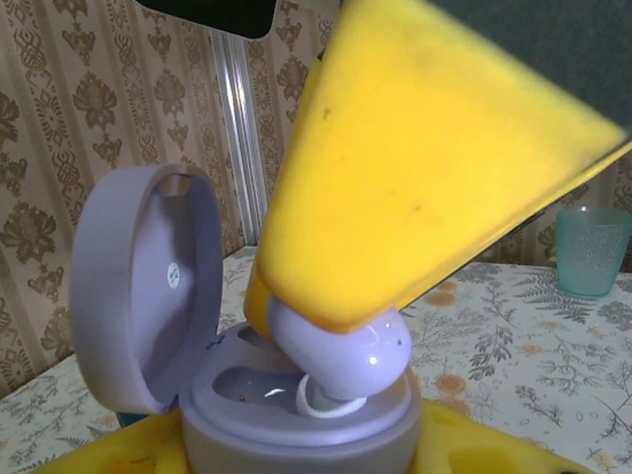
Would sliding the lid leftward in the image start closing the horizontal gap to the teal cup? no
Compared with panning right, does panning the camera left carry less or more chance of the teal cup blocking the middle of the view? less
